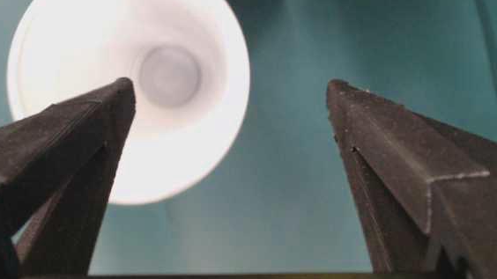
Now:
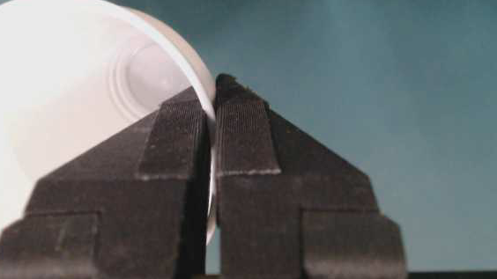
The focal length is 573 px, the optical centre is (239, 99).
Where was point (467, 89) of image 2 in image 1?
hidden
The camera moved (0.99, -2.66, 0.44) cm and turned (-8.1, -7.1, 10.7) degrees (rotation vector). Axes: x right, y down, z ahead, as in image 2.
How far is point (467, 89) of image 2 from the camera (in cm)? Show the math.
Match in image 1: hidden, so can't triangulate
Depth ~ 24.1 cm
